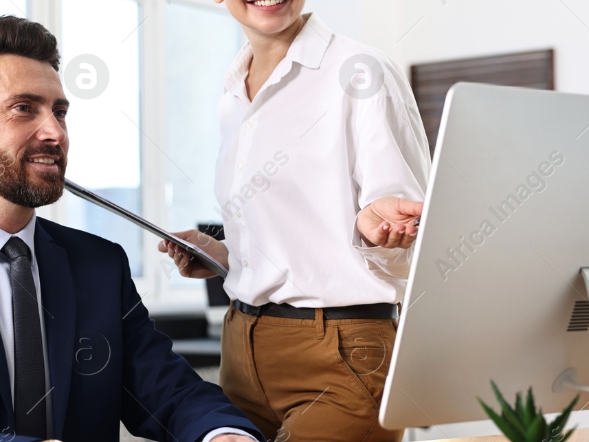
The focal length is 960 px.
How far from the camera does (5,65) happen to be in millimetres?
1735

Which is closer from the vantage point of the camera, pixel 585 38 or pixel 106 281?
pixel 106 281

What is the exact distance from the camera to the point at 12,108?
5.62 feet

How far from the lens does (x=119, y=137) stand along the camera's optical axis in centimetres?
481

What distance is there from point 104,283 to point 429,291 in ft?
2.77

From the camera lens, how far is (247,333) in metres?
1.90

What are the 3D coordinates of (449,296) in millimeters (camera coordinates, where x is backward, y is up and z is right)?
(-1089, -85, 174)

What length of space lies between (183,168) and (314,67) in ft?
10.9

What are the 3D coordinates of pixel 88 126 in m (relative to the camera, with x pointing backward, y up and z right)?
(-4.63, 0.47, -1.01)

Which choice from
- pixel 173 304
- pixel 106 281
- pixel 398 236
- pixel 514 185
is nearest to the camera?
pixel 514 185

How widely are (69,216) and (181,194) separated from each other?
34.5 inches

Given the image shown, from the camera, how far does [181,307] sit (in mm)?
4620

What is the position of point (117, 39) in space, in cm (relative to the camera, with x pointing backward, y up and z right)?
(-485, 93, -91)

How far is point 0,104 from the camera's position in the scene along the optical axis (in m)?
1.71

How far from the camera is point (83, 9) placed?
468cm

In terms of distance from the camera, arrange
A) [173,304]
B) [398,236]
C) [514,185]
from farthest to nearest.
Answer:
[173,304]
[398,236]
[514,185]

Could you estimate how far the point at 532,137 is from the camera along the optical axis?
3.59ft

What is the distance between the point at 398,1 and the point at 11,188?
4.13m

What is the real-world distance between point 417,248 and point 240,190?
92 centimetres

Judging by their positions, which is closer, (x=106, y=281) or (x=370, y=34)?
(x=106, y=281)

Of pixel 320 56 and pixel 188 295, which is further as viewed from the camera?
pixel 188 295

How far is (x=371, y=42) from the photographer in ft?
17.3

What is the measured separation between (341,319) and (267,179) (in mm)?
316
